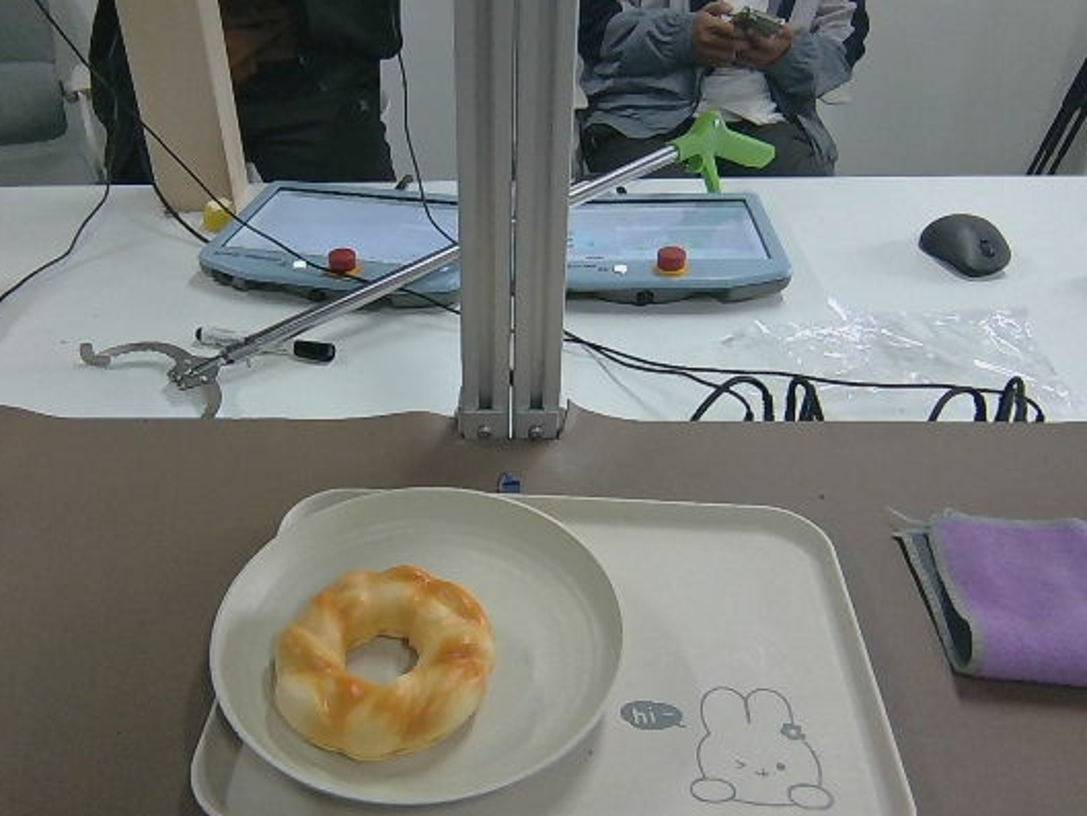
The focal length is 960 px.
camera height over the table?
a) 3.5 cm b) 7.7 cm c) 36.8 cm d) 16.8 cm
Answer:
c
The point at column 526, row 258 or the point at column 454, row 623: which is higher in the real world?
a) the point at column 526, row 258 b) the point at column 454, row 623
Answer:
a
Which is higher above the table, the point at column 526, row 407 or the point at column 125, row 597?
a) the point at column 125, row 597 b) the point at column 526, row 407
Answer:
b
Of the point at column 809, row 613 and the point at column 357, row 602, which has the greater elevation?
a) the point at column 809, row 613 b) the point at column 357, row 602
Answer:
b
